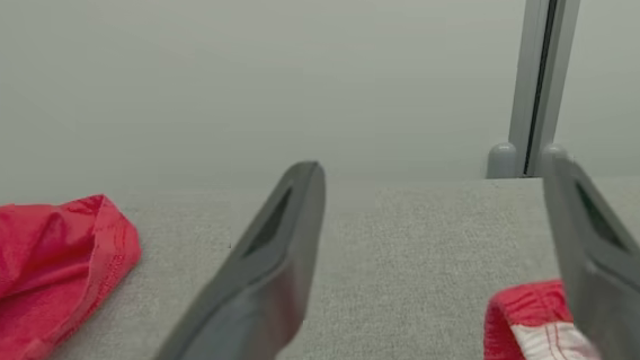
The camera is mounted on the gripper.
Of the surface at column 357, row 38 and the surface at column 165, row 251, the more distant from the viewpoint is the surface at column 357, row 38.
The image puts the surface at column 378, row 147 at a depth of 74.0 cm.
The Euclidean distance from the surface at column 264, row 36 to the surface at column 470, row 63 measures 25.3 cm.
The surface at column 378, row 147 and the surface at column 468, row 117 are 12.7 cm apart.
